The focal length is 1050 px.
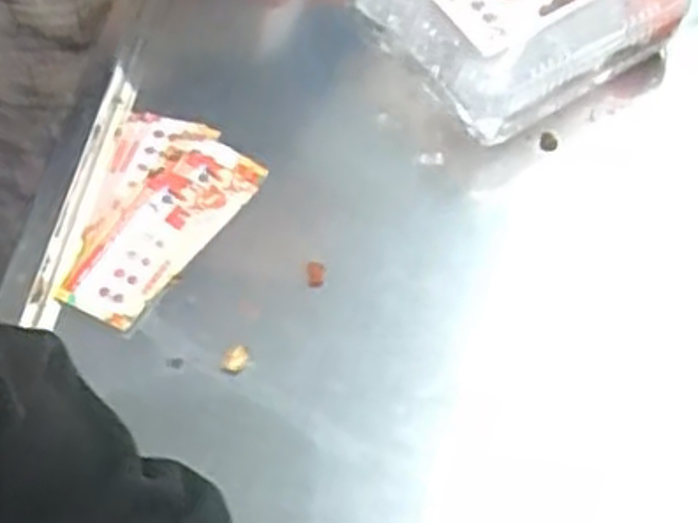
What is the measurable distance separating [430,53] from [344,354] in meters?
0.199

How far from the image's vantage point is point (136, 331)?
23.29 inches

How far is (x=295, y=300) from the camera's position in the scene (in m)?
0.602

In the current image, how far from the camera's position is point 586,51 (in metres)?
0.654

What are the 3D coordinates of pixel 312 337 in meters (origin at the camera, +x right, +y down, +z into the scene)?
(-0.020, 0.042, 0.586)

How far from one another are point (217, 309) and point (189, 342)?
2.7 cm

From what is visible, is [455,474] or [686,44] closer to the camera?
[455,474]

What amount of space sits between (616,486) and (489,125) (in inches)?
8.91

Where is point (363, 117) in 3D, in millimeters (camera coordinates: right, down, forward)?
(11, -99, 720)

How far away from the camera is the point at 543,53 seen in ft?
2.106

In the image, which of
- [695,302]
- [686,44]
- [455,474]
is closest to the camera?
[455,474]

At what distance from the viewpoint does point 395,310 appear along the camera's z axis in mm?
598

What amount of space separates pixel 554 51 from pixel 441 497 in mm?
281

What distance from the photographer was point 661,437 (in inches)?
22.20

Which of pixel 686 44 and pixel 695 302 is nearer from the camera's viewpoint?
pixel 695 302

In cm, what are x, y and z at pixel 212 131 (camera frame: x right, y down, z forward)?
(-8.5, -8.1, 66.5)

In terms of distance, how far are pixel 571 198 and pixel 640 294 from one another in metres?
0.081

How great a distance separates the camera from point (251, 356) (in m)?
0.580

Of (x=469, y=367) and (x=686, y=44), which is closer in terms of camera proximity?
(x=469, y=367)

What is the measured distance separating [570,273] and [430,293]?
87 mm

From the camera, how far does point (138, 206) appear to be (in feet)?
2.087

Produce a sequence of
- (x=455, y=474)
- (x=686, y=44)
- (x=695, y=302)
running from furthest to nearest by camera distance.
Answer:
(x=686, y=44) → (x=695, y=302) → (x=455, y=474)

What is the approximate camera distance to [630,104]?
0.692 metres
